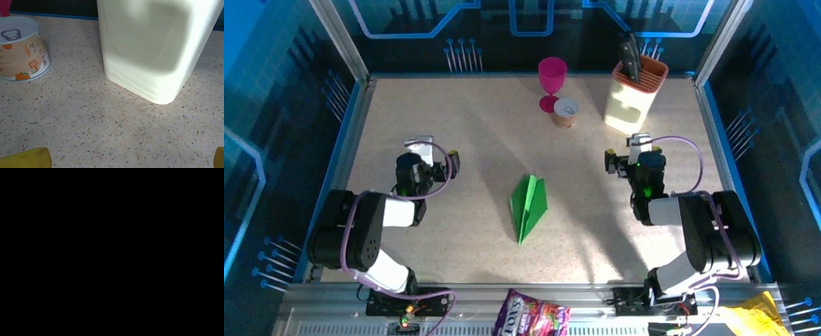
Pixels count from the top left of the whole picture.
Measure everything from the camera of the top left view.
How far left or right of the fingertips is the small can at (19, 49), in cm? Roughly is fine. left by 14 cm
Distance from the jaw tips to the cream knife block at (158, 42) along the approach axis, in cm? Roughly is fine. approximately 10 cm
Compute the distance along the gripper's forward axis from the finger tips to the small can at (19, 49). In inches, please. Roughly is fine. approximately 5 in
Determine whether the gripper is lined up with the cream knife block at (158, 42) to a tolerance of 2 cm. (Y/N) N
